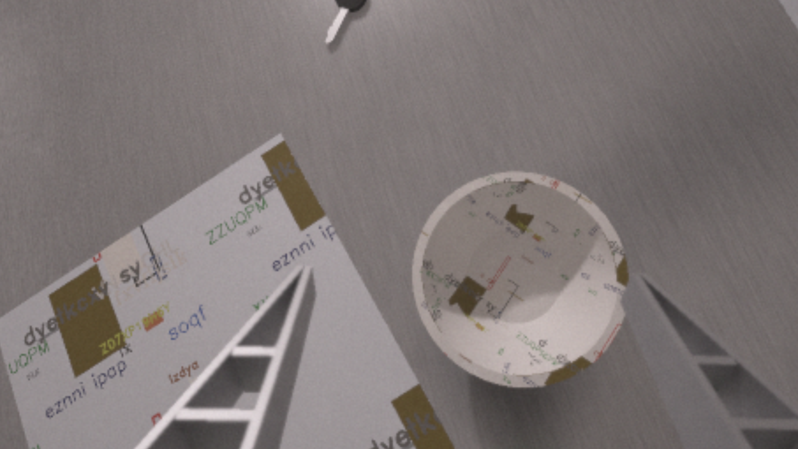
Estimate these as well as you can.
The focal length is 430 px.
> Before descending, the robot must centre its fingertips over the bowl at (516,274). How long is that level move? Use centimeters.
1.5 centimeters
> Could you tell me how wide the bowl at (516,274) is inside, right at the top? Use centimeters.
8.2 centimeters
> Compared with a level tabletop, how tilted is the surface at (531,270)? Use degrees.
0°
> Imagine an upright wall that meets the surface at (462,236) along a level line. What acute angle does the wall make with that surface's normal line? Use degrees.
47°
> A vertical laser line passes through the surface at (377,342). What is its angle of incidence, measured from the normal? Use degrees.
0°
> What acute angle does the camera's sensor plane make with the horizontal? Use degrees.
15°
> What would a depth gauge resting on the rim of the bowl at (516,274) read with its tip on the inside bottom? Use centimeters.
2.5 centimeters
